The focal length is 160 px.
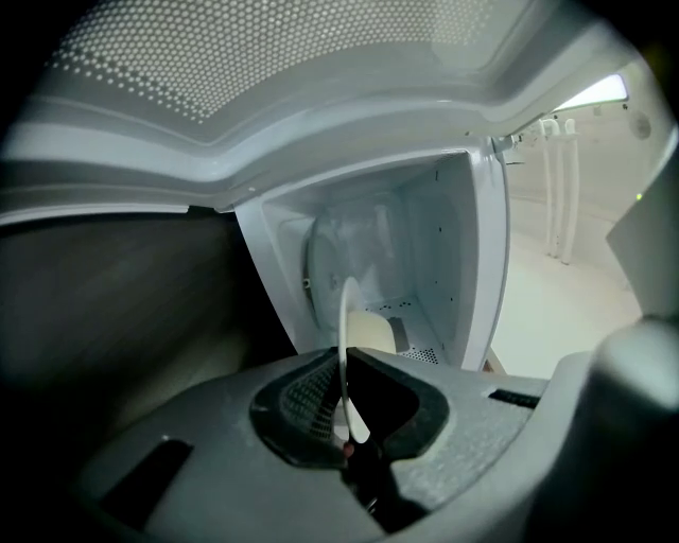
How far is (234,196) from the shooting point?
105 mm

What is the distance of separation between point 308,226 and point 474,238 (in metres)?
0.20

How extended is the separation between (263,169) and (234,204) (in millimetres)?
58

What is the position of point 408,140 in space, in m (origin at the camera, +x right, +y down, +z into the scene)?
(0.043, -0.082, 0.081)

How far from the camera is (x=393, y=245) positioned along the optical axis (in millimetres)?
384

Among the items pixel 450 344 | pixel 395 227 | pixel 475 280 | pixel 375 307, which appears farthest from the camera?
pixel 375 307

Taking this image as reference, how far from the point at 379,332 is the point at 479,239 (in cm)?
12.1

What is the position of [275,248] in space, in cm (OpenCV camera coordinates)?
(-6.2, -2.0, 14.4)

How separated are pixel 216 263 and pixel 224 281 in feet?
0.06

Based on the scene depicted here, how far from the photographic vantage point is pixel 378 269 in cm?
41.7

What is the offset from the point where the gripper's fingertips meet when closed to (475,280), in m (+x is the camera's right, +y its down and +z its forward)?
(0.118, -0.043, 0.014)

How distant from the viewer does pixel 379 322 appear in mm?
147

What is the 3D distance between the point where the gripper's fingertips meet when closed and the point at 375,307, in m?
0.33

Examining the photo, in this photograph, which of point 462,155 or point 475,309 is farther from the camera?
point 475,309

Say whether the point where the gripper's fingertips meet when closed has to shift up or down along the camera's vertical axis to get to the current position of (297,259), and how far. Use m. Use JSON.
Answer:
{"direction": "up", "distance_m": 0.065}

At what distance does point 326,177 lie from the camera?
0.361ft

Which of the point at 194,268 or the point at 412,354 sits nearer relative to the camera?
the point at 194,268

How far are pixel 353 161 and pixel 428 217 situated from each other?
0.19 metres

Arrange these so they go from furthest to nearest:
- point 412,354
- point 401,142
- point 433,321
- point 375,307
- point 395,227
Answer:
point 375,307, point 395,227, point 433,321, point 412,354, point 401,142

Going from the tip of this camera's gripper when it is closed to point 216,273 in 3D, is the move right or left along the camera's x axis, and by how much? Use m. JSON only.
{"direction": "left", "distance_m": 0.116}

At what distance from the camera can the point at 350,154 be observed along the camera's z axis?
90 millimetres

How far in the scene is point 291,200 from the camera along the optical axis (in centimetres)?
15.5

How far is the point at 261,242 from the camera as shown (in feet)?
0.46

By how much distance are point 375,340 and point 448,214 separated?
156 mm

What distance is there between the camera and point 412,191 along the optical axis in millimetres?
256

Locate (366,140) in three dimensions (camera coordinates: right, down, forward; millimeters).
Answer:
(15, -74, 77)

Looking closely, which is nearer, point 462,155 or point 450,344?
point 462,155
